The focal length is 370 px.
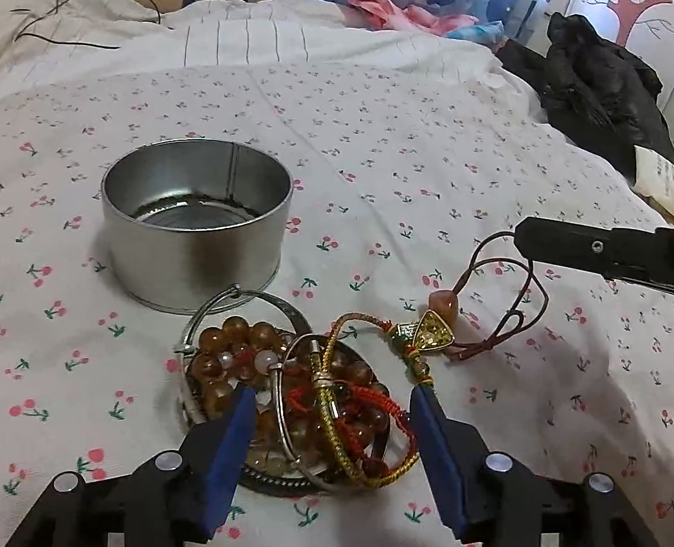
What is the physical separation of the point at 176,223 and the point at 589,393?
273 mm

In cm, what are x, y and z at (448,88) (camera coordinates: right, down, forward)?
(21.9, -36.6, 63.0)

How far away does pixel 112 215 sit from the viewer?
0.453 ft

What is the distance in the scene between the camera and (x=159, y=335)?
15.6 centimetres

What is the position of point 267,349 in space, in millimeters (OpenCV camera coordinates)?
(-29, 31, 146)

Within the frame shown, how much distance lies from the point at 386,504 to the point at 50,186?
289 mm

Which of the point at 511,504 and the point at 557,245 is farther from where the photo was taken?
the point at 557,245

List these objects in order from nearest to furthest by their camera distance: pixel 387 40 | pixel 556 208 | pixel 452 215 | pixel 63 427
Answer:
pixel 63 427, pixel 452 215, pixel 556 208, pixel 387 40

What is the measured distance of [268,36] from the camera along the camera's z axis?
1.880ft

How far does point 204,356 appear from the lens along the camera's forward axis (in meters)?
0.134

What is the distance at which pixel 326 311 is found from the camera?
0.632ft

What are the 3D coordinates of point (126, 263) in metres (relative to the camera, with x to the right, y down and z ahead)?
(-0.099, -0.006, 0.153)

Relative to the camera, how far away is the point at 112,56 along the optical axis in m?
0.431

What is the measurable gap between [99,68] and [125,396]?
1.736ft

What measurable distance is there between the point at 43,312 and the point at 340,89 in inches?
17.59

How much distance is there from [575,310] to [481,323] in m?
0.091

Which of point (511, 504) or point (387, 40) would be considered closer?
point (511, 504)

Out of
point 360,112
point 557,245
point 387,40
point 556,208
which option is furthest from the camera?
point 387,40

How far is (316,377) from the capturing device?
0.438ft

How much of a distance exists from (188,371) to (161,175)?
12.9 cm

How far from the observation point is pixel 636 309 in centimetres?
24.9

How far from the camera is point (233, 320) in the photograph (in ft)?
0.486

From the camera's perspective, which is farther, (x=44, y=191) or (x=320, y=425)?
(x=44, y=191)
